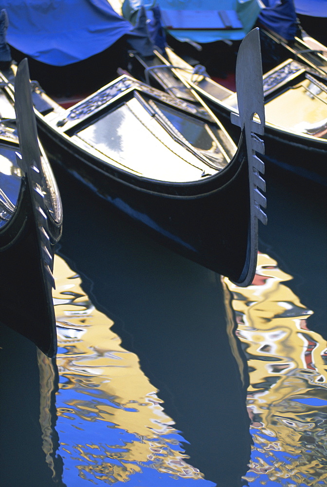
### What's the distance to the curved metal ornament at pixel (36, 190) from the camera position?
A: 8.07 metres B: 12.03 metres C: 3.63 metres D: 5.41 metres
C

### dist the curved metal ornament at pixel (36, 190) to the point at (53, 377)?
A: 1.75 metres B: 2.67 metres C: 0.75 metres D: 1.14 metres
D

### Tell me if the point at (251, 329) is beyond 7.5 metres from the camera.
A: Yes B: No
B

